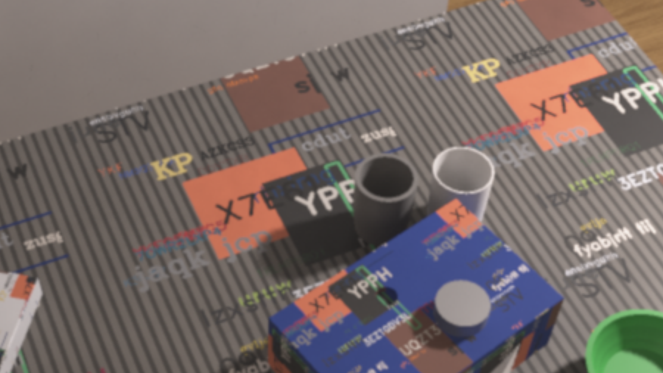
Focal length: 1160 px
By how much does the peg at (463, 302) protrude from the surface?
1.3 centimeters
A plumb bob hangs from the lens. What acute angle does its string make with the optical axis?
40 degrees
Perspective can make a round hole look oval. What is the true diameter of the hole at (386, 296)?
1.5 centimeters
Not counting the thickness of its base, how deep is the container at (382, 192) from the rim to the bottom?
5.2 centimeters
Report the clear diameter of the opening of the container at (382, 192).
3.8 centimeters
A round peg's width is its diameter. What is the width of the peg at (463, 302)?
3.5 centimeters
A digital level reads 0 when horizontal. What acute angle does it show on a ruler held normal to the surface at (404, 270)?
90 degrees
